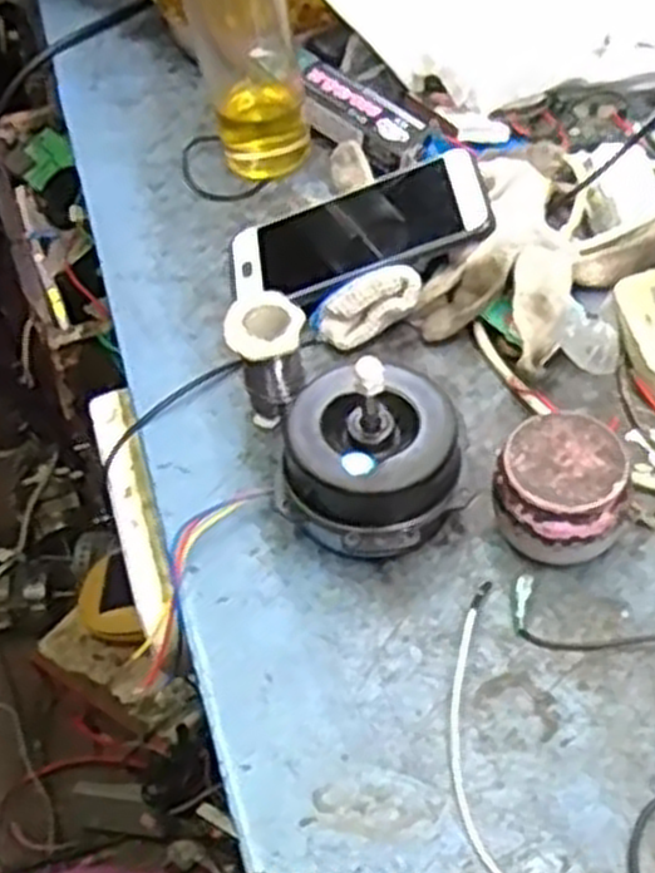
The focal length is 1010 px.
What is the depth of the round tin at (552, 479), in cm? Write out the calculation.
Edge pixels: (561, 411), (561, 567)
True size ≈ 7.3 cm
Size in the image = 567 − 411 = 156 px
Depth = focal length × true size ÷ size in the image = 1010 × 7.3 ÷ 156 = 47.3 cm
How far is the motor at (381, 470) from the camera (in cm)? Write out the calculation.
Edge pixels: (369, 355), (370, 561)
True size ≈ 9.6 cm
Size in the image = √((370 − 369)² + (561 − 355)²) = 206 px
Depth = focal length × true size ÷ size in the image = 1010 × 9.6 ÷ 206 = 47.1 cm
